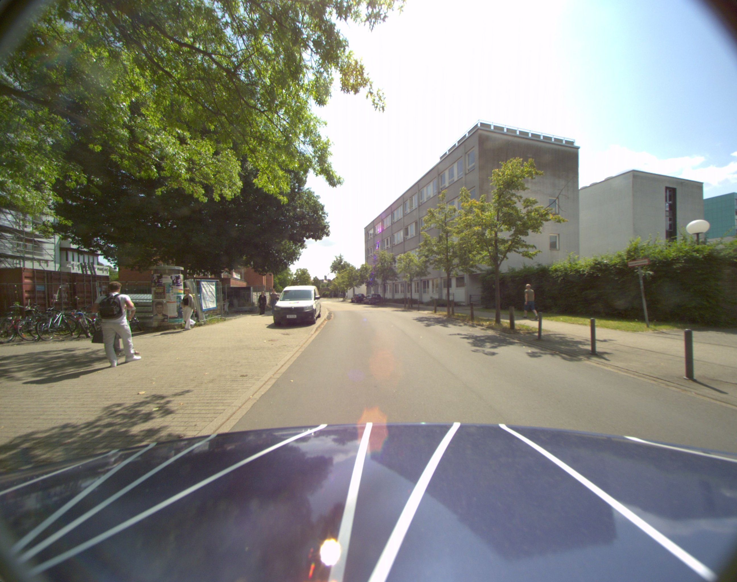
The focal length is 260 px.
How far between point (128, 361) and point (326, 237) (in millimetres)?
20929

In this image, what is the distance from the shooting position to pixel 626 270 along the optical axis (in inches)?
439

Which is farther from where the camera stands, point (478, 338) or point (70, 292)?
point (70, 292)

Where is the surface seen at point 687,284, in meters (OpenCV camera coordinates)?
(11.91, -0.35, 9.72)

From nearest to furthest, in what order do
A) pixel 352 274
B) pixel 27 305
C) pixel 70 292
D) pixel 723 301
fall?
pixel 723 301
pixel 27 305
pixel 70 292
pixel 352 274

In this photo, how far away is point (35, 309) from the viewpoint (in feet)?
33.3

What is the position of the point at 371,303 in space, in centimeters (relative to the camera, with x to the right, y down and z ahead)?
(22, 129, 3450)

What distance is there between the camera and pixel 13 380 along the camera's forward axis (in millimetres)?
4964

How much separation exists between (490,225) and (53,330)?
15685mm

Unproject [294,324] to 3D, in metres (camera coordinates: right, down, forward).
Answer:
(-3.16, 1.27, 10.84)

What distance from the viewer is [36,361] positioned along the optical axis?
20.9ft

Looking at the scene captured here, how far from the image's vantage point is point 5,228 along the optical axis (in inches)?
743

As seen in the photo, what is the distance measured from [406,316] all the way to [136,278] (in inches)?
1477

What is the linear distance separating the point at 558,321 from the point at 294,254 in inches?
981

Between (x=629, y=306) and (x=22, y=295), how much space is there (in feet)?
81.8

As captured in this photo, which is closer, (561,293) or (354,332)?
(354,332)

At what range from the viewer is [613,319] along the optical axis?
468 inches

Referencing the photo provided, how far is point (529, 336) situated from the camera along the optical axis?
8.71 m

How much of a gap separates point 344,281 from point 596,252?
3999 cm

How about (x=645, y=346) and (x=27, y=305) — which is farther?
(x=27, y=305)

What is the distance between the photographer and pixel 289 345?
810 centimetres

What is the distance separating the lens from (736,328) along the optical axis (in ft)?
31.1

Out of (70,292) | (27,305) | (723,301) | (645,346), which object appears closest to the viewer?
(645,346)
